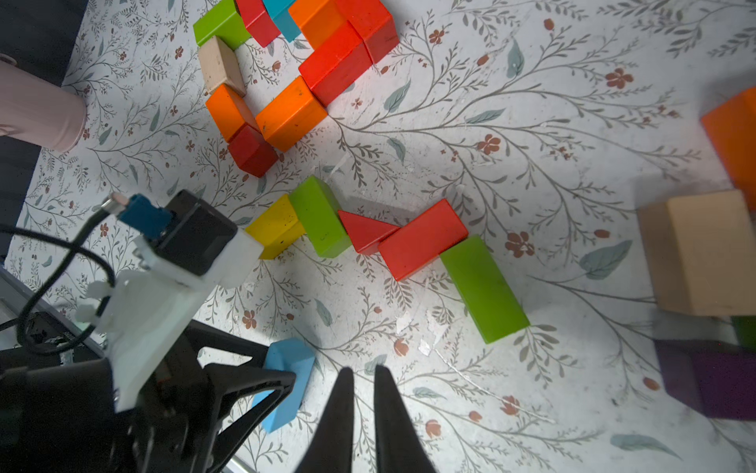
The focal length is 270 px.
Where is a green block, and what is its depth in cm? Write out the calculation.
Location: (494, 309)
Opposite edges: (463, 300), (504, 278)
Span in the image = sqrt((504 - 463)^2 + (300 - 278)^2) = 47 px
Physical span ≈ 2.9 cm
Depth = focal length * physical span / span in the image = 270 * 2.9 / 47 = 16.7 cm
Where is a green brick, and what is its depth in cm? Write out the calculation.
Location: (221, 23)
Opposite edges: (196, 39), (241, 18)
Span in the image = sqrt((241 - 196)^2 + (39 - 18)^2) = 50 px
Physical span ≈ 5.8 cm
Depth = focal length * physical span / span in the image = 270 * 5.8 / 50 = 31.3 cm
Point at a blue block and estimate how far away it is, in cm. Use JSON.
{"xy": [289, 355], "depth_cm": 20.7}
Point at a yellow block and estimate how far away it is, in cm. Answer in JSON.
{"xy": [277, 229], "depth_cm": 23.4}
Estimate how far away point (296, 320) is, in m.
0.25
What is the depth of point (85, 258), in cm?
37.0
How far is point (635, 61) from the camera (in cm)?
18.4
